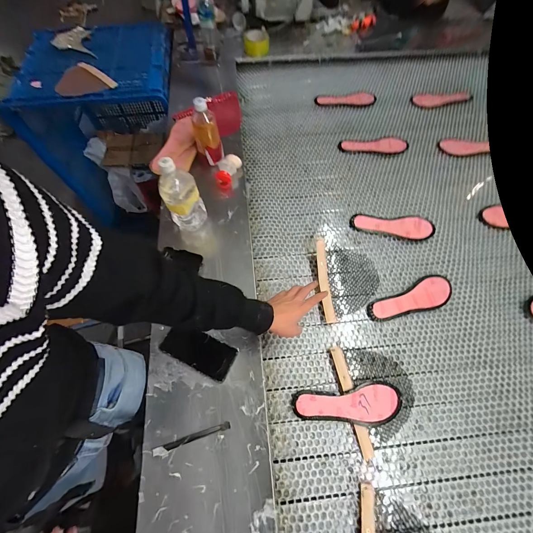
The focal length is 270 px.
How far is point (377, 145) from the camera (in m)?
0.916
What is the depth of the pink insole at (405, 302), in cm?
67.6
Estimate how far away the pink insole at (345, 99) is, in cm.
102.0
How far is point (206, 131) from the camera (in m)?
0.736
